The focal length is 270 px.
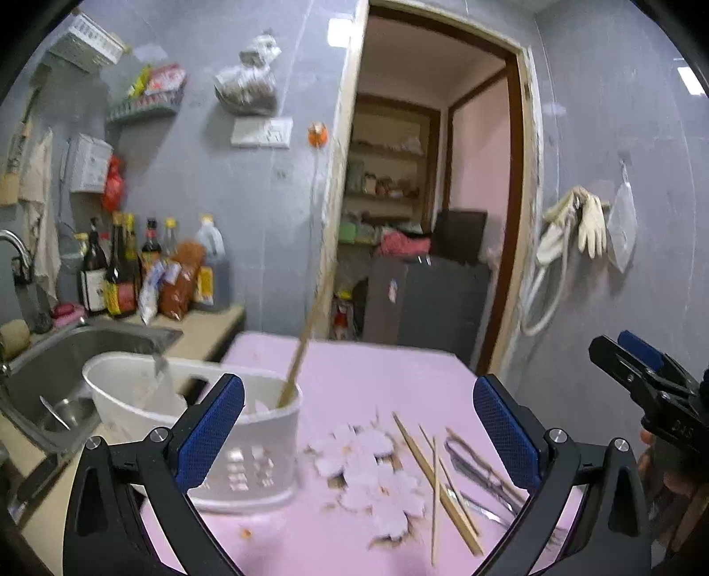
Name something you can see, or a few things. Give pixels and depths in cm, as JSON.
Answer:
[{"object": "white holder", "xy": [248, 448], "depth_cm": 16.2}]

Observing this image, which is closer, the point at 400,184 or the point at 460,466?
the point at 460,466

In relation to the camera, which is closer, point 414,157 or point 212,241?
point 212,241

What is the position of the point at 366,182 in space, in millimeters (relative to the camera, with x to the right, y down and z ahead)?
(80, -883, 1929)

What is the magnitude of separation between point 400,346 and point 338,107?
40.27 inches

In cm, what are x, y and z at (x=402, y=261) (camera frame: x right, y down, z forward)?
(21.6, -17.7, 125.8)

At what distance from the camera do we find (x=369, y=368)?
0.484 meters

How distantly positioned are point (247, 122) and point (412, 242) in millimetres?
1374

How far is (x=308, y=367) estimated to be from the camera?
0.459 meters

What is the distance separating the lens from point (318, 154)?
2.213 ft

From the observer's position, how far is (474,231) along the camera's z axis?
128.0cm

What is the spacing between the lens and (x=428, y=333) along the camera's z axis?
1277 mm

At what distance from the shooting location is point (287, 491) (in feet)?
0.650

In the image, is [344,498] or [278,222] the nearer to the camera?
[344,498]

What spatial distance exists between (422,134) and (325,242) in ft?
5.727

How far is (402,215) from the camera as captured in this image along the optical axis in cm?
204.3

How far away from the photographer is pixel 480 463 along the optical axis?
264 millimetres

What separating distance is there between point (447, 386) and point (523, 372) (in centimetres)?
74.7
